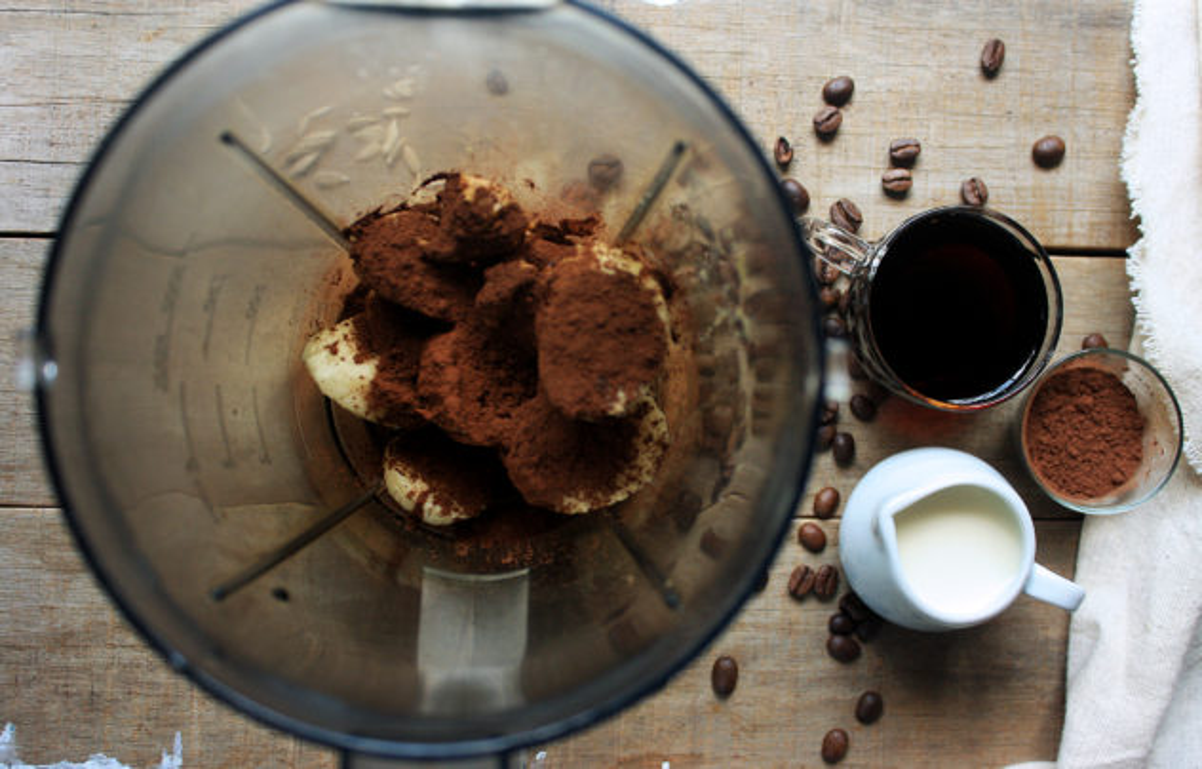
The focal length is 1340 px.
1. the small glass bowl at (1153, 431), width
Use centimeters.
Somewhere near 5.2 cm.
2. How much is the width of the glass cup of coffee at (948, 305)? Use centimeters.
About 8.5 cm, judging by the image.
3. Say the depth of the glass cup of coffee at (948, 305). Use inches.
I'd say 16.9 in.
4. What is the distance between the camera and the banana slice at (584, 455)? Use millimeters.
The depth is 347 mm.
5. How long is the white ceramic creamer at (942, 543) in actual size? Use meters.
0.076 m or so.
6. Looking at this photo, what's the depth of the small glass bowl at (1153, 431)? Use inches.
It's roughly 17.0 in from the lens.
